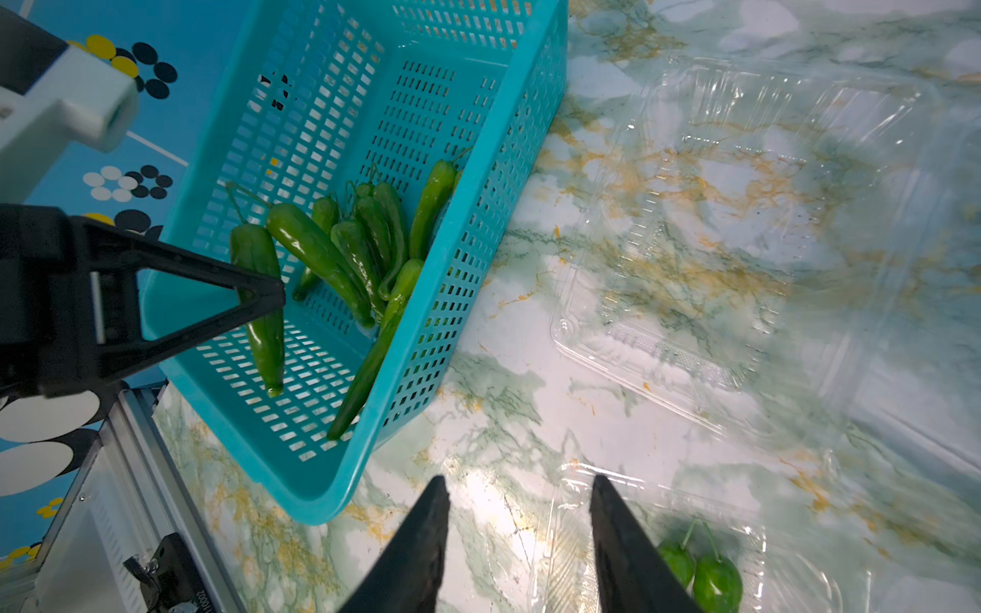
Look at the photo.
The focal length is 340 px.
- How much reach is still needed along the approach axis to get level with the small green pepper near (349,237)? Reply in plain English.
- In the gripper's forward direction, the gap from the tips to the small green pepper near (349,237) measures 21.4 centimeters.
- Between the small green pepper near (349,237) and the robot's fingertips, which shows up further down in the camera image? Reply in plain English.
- In the camera image, the robot's fingertips appear further down.
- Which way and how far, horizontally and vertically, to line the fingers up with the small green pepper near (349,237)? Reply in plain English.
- Lining the jaws up with the small green pepper near (349,237) requires a translation of 13.3 centimeters left and 0.5 centimeters up.
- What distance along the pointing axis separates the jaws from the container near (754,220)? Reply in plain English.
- The remaining forward travel before the fingers are even with the container near (754,220) is 15.5 centimeters.
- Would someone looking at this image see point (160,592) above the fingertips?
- No.
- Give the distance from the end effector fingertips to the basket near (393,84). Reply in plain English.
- The separation between the fingertips and the basket near (393,84) measures 38.2 centimeters.
